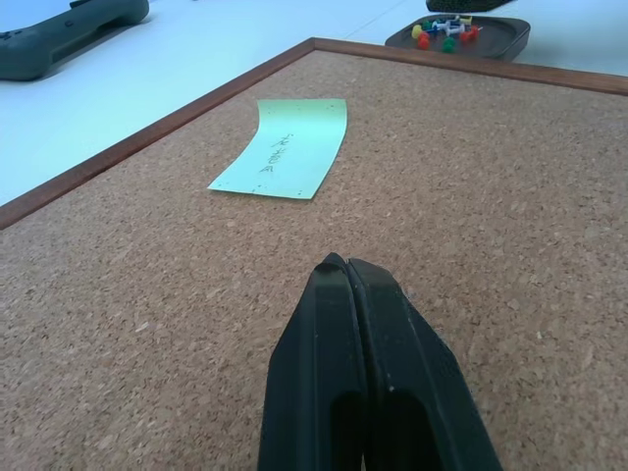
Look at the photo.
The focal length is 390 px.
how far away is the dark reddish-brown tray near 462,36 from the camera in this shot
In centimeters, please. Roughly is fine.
around 27cm
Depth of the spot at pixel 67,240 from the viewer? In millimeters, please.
around 168mm
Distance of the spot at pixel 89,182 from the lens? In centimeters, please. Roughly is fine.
around 20cm
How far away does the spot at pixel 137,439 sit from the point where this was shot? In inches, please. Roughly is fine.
around 4in
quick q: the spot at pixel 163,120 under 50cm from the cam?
yes
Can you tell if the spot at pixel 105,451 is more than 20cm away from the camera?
no
